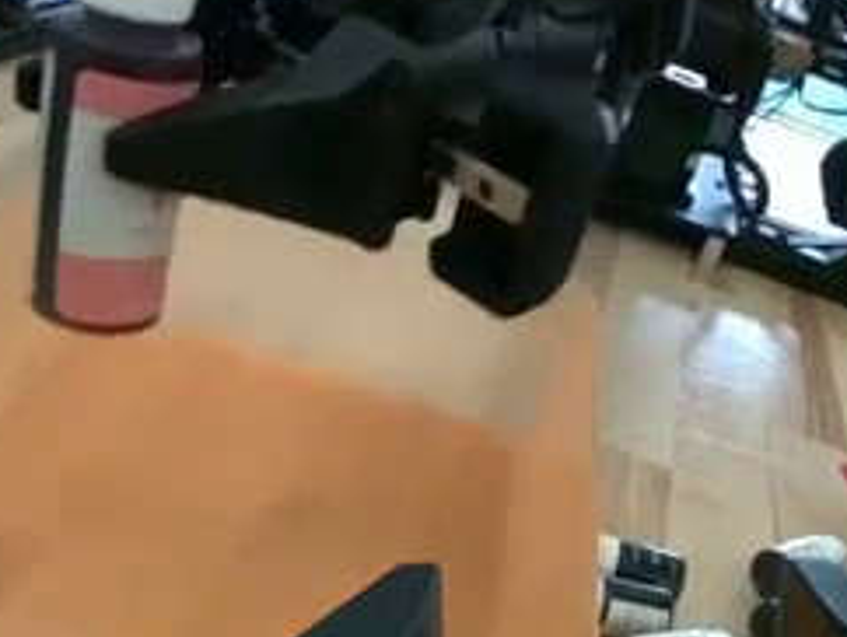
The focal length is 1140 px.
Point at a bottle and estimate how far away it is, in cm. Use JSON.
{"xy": [124, 64], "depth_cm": 25.9}
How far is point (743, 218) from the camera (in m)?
0.728
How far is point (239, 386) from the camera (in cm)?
41.8
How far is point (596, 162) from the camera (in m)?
0.287
